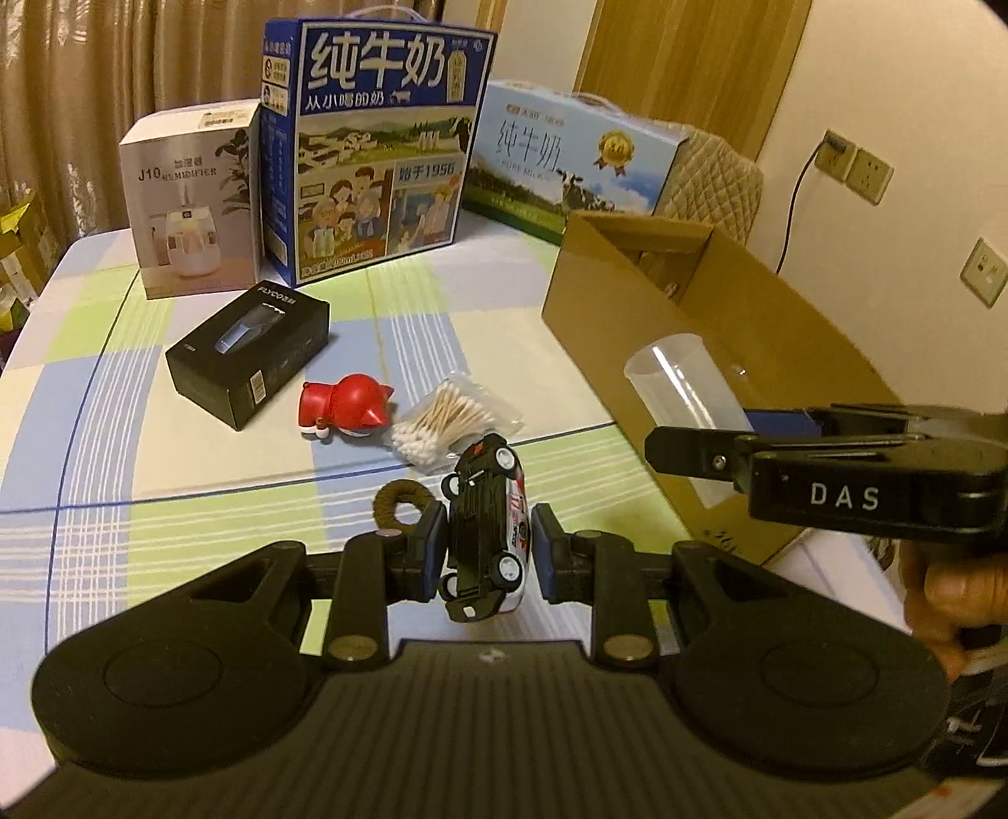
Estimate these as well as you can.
(1) Which of the image's two halves, right or left, should you print if you want the humidifier box @ (190, 163) in the print?
Solution: left
(2) Would pulling the black box @ (246, 351) to the right bring it closer to the centre of the photo?
Solution: yes
(3) If this image were displayed mirrored, would the humidifier box @ (190, 163) show up on the left or right half?
Solution: right
(4) To reach the black box @ (246, 351) from the image centre, should the gripper move away from or towards the image's right edge?
Solution: away from
